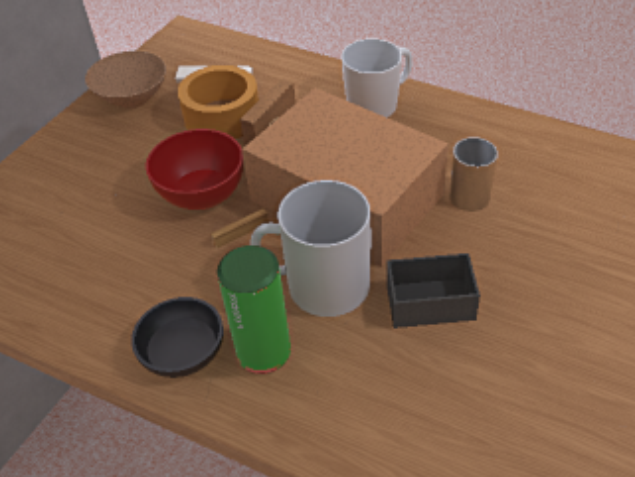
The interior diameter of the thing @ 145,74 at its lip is 4.0 inches.
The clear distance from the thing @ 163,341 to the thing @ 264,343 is 0.5 inches.
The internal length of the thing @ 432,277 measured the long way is 3.2 inches.
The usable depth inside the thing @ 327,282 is 4.2 inches.
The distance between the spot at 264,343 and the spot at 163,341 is 5.0 inches.
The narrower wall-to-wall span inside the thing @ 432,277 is 2.0 inches.
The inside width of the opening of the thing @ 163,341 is 3.2 inches.
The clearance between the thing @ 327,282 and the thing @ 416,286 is 0.7 inches.
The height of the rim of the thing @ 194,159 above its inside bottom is 1.8 inches.
